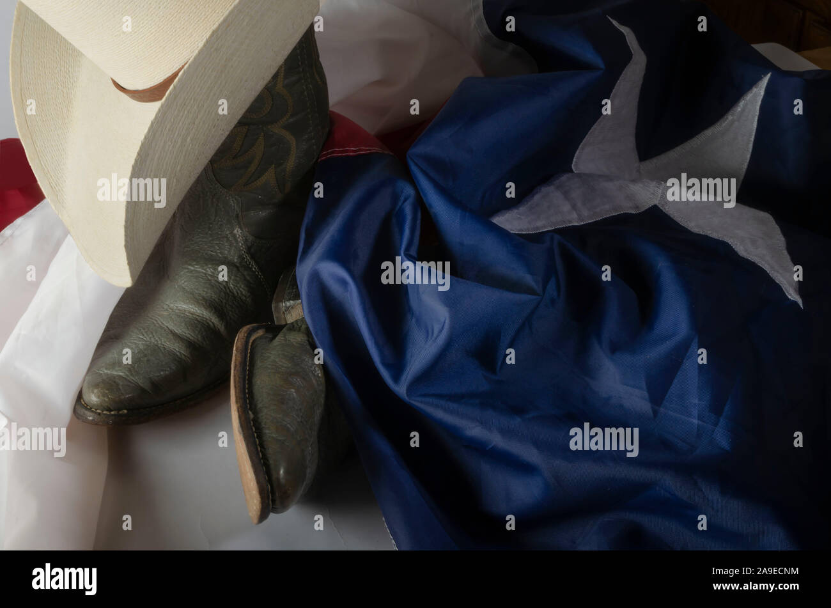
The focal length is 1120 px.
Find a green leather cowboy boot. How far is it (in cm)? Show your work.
Position in the image: (215, 258)
Endpoints: (121, 421), (321, 66)
Size in pixels = √((321 - 121)² + (421 - 66)²) = 407 px
True size ≈ 34.2 cm
Depth = focal length × true size / size in pixels = 1120 × 34.2 / 407 = 94.1 cm
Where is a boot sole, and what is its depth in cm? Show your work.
Position in the image: (246, 428)
Endpoints: (241, 330), (256, 522)
Size in pixels = √((256 - 241)² + (522 - 330)²) = 193 px
True size ≈ 13.6 cm
Depth = focal length × true size / size in pixels = 1120 × 13.6 / 193 = 78.9 cm
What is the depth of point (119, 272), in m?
0.796
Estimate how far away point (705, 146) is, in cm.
98.4
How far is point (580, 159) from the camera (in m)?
0.965
